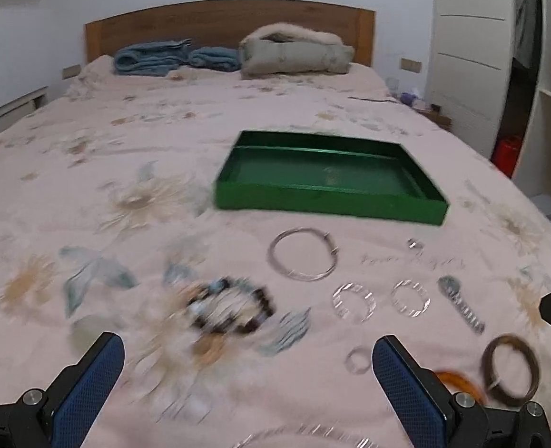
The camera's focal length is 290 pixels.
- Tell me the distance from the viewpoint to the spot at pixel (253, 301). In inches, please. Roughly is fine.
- 9 inches
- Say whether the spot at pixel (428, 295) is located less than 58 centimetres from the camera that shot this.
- yes
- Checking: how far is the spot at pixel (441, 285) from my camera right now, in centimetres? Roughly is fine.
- 26 centimetres
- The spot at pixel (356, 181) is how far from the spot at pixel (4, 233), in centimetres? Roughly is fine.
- 53 centimetres
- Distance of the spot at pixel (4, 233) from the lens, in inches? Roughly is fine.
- 11 inches
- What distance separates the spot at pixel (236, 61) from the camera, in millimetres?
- 1324 millimetres
